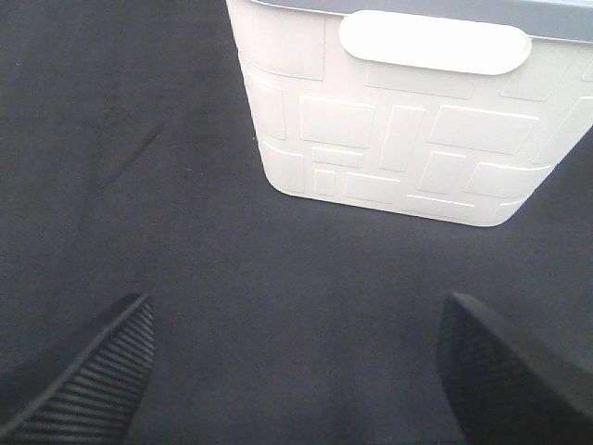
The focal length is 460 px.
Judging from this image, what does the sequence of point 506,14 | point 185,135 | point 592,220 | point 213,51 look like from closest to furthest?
point 506,14 < point 592,220 < point 185,135 < point 213,51

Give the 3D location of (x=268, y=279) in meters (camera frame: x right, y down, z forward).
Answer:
(-0.022, 0.057, 0.358)

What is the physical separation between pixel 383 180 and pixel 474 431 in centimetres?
25.7

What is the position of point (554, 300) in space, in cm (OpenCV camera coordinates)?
(19.0, 7.0, 34.5)

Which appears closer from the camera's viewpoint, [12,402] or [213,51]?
[12,402]

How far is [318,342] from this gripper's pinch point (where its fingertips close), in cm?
22.1

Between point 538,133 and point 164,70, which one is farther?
point 164,70

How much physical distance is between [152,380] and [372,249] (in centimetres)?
18.7

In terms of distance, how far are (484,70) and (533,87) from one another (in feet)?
0.102

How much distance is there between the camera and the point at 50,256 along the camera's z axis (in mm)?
371

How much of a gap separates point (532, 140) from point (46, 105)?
0.432m

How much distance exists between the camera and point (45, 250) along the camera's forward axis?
374 mm

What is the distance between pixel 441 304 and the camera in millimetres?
345

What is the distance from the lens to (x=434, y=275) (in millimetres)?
357

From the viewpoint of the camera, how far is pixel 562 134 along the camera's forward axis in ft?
0.910

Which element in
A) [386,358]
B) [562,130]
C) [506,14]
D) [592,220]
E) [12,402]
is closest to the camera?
[12,402]

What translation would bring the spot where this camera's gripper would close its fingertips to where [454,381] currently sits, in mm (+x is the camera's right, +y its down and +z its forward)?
(38, 11, -8)

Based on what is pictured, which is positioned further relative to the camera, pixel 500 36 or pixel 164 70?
pixel 164 70

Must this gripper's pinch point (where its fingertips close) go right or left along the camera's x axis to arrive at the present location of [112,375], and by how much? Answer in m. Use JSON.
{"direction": "left", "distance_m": 0.038}

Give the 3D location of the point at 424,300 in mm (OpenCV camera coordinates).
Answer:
(96, 70, 347)

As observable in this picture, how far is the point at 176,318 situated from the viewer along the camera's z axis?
0.342 meters

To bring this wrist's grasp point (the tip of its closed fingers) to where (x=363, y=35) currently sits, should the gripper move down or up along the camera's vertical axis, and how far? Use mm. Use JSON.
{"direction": "up", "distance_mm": 117}

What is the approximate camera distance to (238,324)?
33.8 cm

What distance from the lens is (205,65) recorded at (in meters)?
0.493

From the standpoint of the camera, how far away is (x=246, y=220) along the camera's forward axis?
0.387 meters

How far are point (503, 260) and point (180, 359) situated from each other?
254 millimetres

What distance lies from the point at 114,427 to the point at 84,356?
2.3 centimetres
